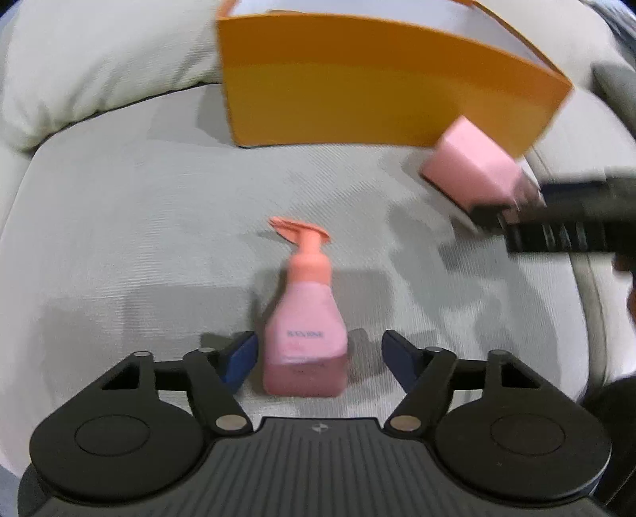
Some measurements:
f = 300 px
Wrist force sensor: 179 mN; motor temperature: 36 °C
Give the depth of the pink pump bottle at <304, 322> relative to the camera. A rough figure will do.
That's 13 centimeters.

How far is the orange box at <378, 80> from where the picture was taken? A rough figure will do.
Its depth is about 18 centimeters.

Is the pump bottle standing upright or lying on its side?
The pump bottle appears to be lying on its side on the seat.

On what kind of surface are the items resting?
The items are resting on a light-coloured upholstered seat, such as that of a sofa.

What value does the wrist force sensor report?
The wrist force sensor reports 179 mN.

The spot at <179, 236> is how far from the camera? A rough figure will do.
Roughly 21 centimeters from the viewpoint.

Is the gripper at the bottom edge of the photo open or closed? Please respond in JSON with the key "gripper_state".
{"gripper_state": "open"}

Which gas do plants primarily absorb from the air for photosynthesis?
Carbon dioxide

